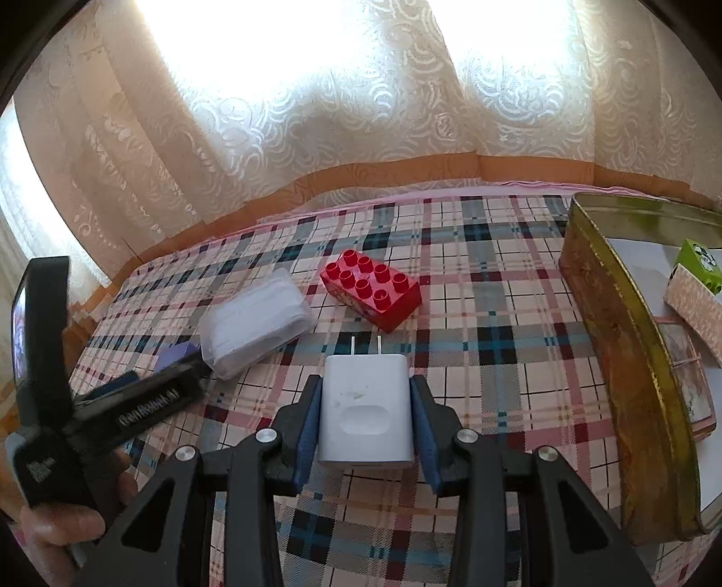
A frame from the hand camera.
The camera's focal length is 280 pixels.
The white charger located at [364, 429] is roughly 35 millimetres across.
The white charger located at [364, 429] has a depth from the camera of 97 millimetres.
